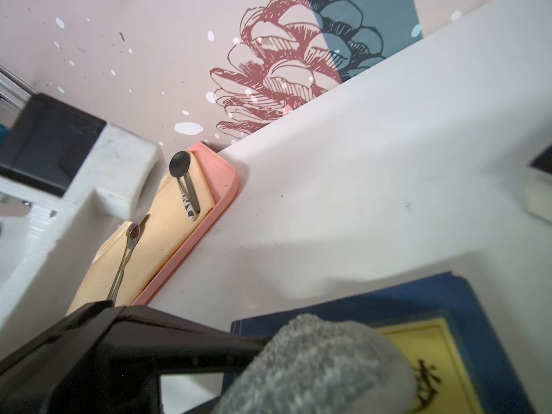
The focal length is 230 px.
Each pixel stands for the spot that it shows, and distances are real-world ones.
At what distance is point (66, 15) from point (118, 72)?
77mm

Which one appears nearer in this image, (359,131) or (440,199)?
(440,199)

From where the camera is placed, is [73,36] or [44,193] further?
[73,36]

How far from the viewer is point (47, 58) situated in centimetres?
33.0

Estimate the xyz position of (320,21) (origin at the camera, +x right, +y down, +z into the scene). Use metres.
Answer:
(0.041, -0.165, 0.227)

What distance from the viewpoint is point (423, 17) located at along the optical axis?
0.708 feet

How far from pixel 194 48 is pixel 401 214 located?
274 mm

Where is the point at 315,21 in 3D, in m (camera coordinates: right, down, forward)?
(0.036, -0.166, 0.228)

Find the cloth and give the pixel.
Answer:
(320,365)

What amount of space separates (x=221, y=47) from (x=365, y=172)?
0.699 feet

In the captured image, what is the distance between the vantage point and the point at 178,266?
24.8 cm

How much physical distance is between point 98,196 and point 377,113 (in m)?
0.189

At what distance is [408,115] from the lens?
16.5 cm

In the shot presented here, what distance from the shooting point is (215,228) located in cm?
24.4

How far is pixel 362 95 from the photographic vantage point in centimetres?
21.0

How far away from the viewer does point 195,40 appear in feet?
0.841

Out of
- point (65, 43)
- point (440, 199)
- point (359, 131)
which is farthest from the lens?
point (65, 43)

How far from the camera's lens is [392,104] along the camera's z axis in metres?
0.182
